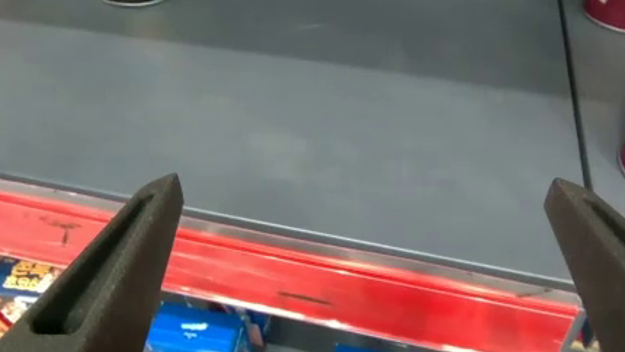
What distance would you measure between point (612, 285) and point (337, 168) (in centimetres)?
18.9

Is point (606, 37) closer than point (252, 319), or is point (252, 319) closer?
point (606, 37)

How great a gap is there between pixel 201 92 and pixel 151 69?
0.046 m

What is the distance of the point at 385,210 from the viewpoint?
0.824ft

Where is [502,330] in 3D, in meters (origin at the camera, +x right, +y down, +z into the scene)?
(0.093, 0.076, 0.226)

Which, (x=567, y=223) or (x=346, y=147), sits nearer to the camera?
(x=567, y=223)

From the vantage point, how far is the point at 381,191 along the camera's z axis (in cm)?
26.0

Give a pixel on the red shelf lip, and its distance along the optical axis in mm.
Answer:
[305,287], 246 mm

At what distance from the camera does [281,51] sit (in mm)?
349

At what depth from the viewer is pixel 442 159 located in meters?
0.274

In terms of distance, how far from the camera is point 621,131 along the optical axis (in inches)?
11.15

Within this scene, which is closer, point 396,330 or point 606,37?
point 396,330

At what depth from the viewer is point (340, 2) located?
391 millimetres

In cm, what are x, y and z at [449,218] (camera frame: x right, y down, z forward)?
(7.2, 2.3, 24.6)

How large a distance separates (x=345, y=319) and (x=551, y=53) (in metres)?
0.243

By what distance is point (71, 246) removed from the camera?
27.5 centimetres

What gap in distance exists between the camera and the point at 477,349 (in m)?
0.233

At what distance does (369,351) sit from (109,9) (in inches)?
15.83
